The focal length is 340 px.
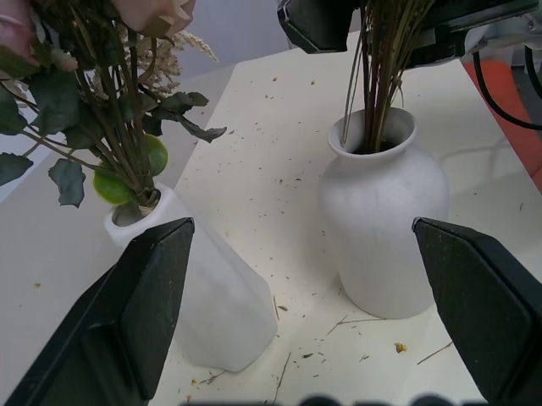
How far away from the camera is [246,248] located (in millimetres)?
317

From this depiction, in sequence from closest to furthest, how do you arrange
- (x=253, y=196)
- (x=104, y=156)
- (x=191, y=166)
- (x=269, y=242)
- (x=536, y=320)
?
(x=536, y=320), (x=104, y=156), (x=269, y=242), (x=253, y=196), (x=191, y=166)

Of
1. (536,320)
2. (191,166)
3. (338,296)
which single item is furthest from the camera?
(191,166)

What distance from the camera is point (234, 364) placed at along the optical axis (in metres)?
0.23

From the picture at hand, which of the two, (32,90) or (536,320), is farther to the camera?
(32,90)

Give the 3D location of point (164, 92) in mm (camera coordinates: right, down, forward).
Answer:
(-60, -65, 190)

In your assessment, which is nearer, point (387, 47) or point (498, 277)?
point (498, 277)

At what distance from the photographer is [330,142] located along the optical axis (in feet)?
0.56

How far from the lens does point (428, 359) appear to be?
8.06 inches

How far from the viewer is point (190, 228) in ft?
0.34

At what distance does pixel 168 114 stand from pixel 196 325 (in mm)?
126

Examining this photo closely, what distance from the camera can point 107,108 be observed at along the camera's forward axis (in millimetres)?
154

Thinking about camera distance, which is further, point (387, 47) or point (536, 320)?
point (387, 47)

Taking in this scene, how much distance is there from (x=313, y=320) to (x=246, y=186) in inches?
7.40

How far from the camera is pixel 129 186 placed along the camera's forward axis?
17.3 cm

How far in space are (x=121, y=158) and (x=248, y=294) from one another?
11.1 cm

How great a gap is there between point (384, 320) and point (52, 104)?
8.90 inches

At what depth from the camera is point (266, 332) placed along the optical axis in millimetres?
231

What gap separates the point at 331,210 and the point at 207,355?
0.415ft

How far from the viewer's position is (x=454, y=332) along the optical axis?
3.24 inches

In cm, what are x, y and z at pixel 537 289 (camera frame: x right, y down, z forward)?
(5.0, 1.6, 6.1)

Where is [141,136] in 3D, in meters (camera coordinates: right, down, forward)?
(-0.065, -0.035, 0.168)

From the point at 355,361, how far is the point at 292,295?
0.07 meters
